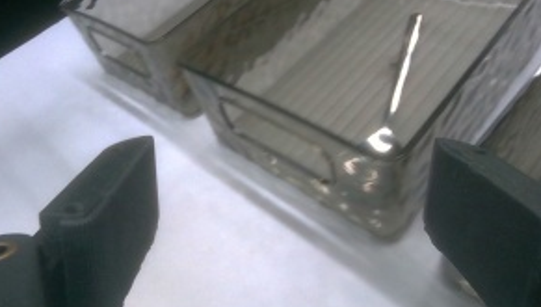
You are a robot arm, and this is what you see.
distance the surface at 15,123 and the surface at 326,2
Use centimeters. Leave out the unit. 30.9
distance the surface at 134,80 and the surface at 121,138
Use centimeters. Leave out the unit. 5.7
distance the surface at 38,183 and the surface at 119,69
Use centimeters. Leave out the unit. 11.9
